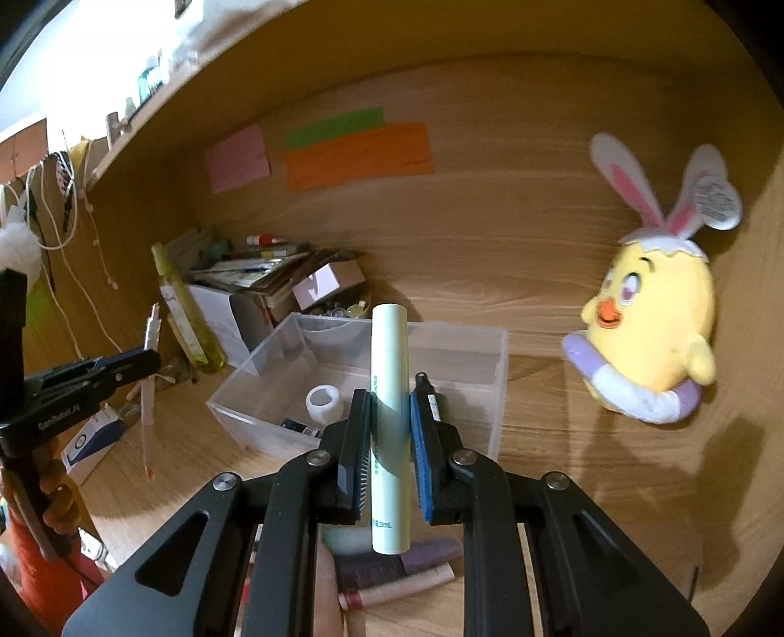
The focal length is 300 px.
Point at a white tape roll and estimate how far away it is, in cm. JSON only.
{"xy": [322, 401], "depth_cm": 31.2}
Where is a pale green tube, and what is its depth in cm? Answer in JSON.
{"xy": [390, 441], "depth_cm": 10.7}
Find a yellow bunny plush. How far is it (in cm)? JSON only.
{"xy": [643, 355], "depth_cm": 17.7}
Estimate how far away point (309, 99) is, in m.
0.30
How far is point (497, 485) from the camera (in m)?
0.06
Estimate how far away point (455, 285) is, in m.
0.39
